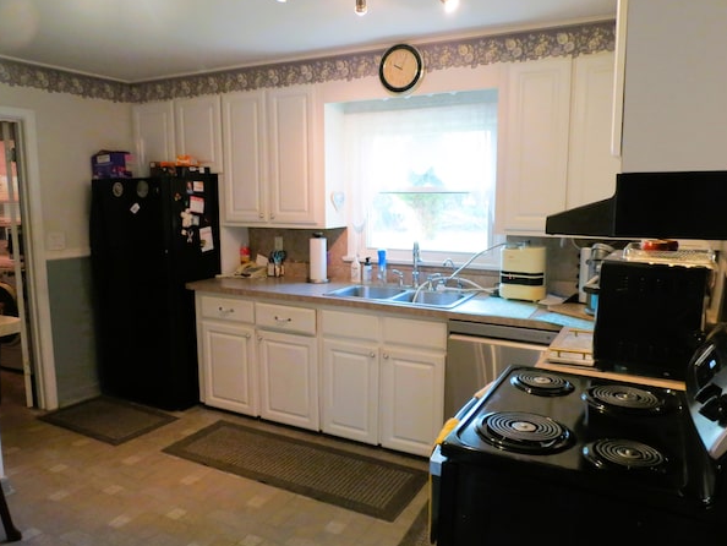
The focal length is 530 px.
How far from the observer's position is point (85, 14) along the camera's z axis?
256 cm

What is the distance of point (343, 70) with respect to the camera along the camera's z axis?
3269mm

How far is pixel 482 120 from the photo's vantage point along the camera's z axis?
3239mm

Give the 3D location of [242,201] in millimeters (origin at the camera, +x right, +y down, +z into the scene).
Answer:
(-834, -495, 3685)

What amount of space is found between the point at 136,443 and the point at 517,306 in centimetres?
235

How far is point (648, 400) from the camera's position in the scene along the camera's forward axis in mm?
1414

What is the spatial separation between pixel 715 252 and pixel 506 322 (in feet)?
2.92

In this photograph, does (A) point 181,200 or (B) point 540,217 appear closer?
(B) point 540,217

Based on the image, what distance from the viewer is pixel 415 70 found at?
3.00m

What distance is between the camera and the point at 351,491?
8.69ft

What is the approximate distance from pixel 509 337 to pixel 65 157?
3203mm

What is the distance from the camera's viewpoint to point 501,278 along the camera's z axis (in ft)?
9.88

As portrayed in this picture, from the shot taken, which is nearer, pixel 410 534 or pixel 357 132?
pixel 410 534

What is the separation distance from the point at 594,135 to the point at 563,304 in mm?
863

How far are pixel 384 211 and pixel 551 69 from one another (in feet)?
4.49

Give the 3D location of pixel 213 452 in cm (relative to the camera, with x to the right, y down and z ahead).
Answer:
(-86, 103, 305)

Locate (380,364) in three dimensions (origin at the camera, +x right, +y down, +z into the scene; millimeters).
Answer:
(92, 511, 2987)

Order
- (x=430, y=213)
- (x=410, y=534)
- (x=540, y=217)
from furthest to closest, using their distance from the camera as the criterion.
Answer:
1. (x=430, y=213)
2. (x=540, y=217)
3. (x=410, y=534)

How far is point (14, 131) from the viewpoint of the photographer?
3.49 meters

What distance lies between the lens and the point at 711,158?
2.69 ft

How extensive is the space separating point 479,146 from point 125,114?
2680 millimetres

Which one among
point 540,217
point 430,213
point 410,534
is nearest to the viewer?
point 410,534

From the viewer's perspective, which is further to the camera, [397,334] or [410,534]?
[397,334]
